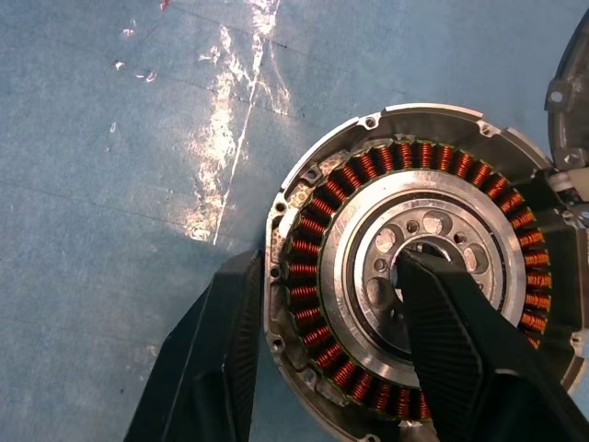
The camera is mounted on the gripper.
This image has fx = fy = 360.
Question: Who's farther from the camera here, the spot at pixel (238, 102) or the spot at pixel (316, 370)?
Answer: The spot at pixel (238, 102) is deeper.

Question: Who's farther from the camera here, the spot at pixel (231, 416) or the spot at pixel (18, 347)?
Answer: The spot at pixel (18, 347) is deeper.

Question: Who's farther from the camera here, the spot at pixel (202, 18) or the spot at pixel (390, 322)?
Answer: The spot at pixel (202, 18) is deeper.

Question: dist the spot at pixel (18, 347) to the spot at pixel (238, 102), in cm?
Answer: Estimated: 10.9 cm.

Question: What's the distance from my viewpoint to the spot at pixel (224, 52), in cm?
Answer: Roughly 13.9 cm.

